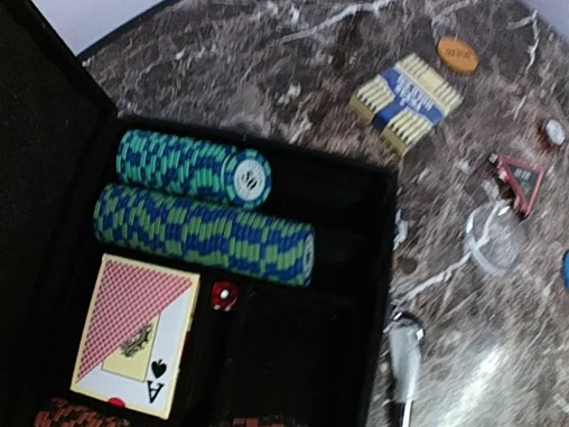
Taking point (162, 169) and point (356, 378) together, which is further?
point (162, 169)

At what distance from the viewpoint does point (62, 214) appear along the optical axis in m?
0.218

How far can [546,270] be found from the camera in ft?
0.968

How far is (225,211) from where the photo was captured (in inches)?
9.05

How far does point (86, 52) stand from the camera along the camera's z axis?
0.325 metres

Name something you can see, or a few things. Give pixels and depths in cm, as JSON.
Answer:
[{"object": "card deck", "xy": [137, 335], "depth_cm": 21.0}]

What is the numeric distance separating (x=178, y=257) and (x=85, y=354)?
8.5cm

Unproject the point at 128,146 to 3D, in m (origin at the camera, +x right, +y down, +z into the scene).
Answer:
(-0.101, -0.045, 0.235)

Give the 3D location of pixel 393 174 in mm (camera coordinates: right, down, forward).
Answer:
(77, -28, 265)

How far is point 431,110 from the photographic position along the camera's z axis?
31.3cm

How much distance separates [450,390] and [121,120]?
30.9cm

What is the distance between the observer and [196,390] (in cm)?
22.1

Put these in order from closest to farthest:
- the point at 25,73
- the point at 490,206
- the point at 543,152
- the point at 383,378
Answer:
the point at 25,73 → the point at 383,378 → the point at 490,206 → the point at 543,152

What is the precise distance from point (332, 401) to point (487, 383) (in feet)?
0.437

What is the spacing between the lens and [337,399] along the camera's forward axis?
0.222 metres

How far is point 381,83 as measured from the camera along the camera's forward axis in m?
0.316

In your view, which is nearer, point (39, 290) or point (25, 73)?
point (25, 73)

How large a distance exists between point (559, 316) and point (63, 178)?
415 mm
